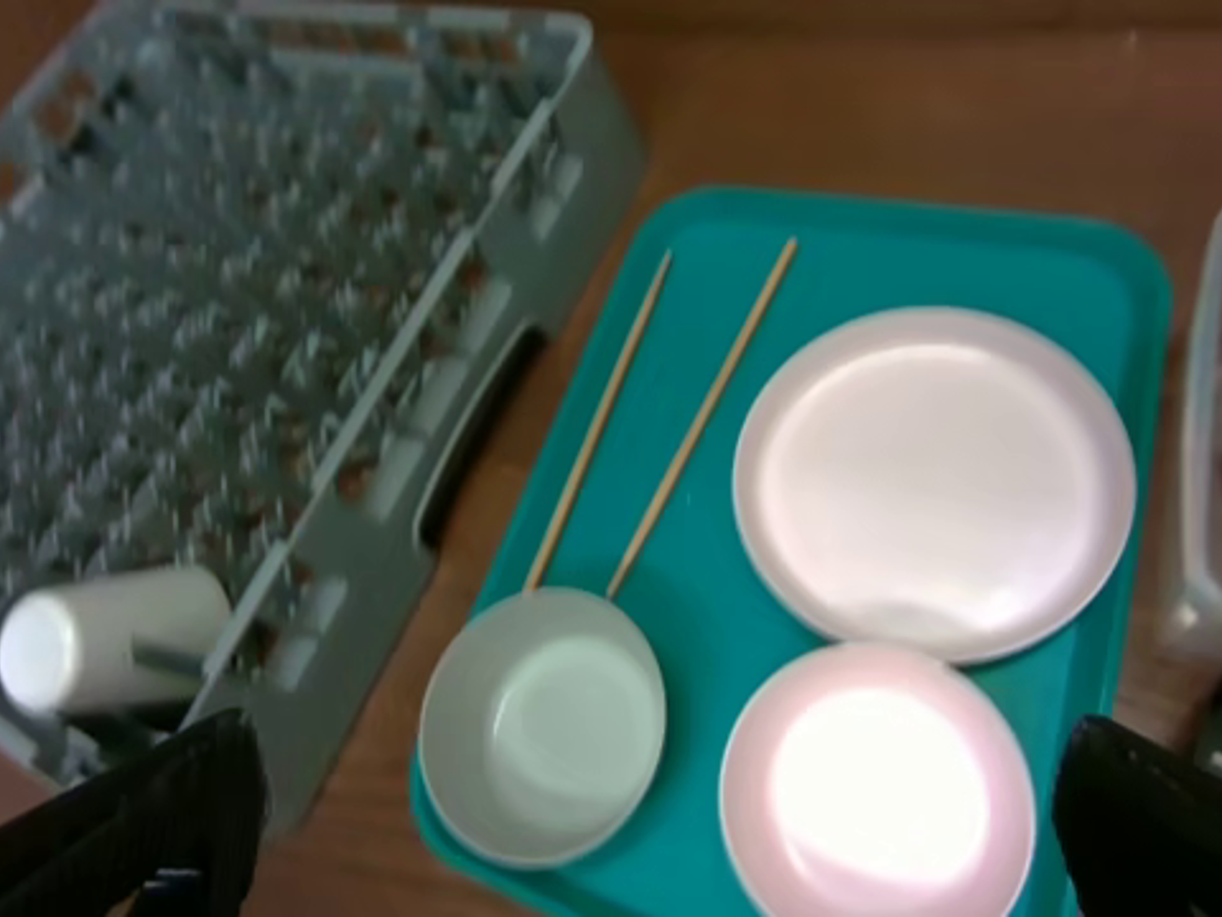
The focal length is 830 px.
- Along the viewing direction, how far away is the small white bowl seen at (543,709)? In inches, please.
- 16.4in
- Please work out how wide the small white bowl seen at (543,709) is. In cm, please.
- 11.4cm
